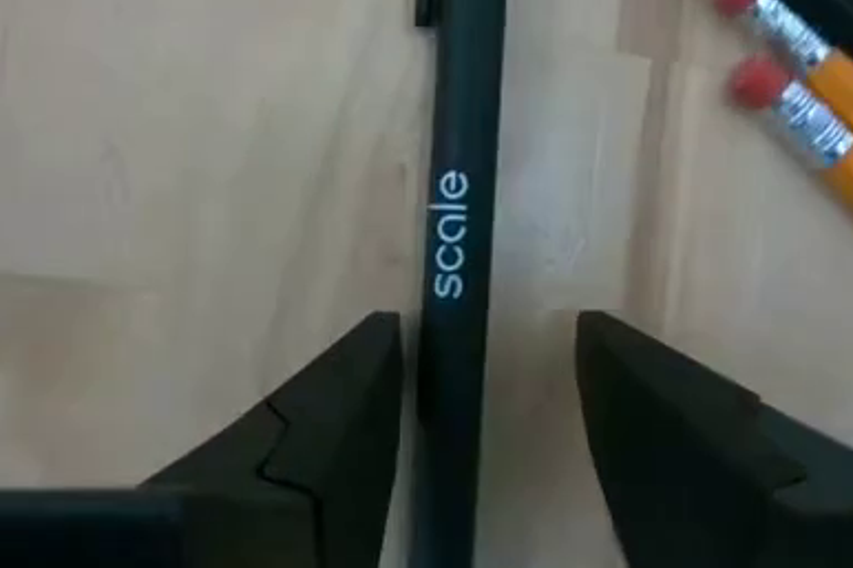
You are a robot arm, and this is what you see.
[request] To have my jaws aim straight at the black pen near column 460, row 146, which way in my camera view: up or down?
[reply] up
